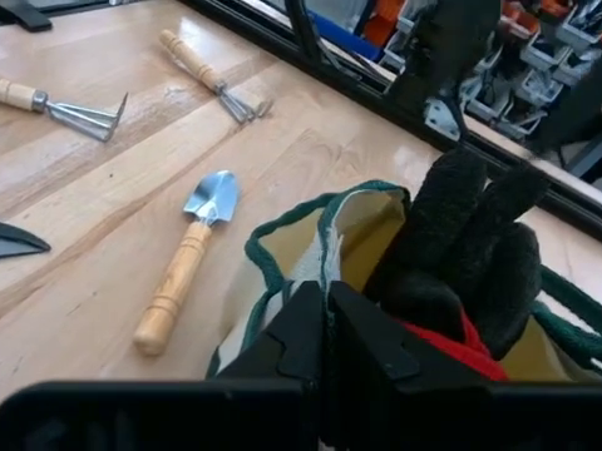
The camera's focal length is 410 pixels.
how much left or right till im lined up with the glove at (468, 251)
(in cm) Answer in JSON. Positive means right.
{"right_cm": 5.7}
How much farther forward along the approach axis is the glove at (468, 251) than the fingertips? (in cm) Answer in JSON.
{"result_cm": 4.0}
